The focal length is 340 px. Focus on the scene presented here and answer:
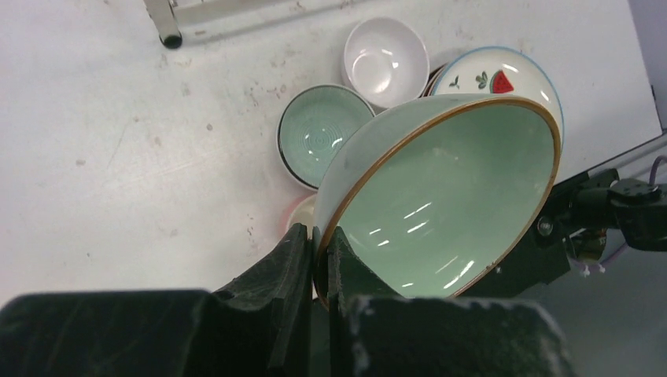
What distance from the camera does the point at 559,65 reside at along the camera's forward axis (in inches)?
21.48

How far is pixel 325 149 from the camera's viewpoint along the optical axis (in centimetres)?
38.9

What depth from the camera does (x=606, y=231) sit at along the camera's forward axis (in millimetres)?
576

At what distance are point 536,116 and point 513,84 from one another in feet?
1.215

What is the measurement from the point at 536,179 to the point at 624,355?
0.662 metres

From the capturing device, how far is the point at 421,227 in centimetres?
18.7

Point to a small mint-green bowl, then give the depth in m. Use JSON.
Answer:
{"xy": [318, 133], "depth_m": 0.386}

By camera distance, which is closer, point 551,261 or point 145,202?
point 145,202

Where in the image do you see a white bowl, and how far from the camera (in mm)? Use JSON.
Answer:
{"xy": [385, 61], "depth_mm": 453}

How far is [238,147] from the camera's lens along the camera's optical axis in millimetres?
403

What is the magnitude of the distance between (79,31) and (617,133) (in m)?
0.799

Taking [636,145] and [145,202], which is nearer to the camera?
[145,202]

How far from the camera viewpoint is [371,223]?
0.177 meters

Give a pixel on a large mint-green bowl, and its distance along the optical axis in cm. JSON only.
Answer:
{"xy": [440, 196], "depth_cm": 18.2}

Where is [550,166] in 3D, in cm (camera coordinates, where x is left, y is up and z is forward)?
(-9.7, 1.2, 14.9)

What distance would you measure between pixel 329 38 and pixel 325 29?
0.013 m

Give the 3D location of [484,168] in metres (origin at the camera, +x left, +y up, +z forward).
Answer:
(-0.076, 0.012, 0.169)

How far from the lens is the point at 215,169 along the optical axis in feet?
1.295

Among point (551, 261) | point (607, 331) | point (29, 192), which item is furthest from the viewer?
point (607, 331)

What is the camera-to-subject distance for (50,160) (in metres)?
0.349
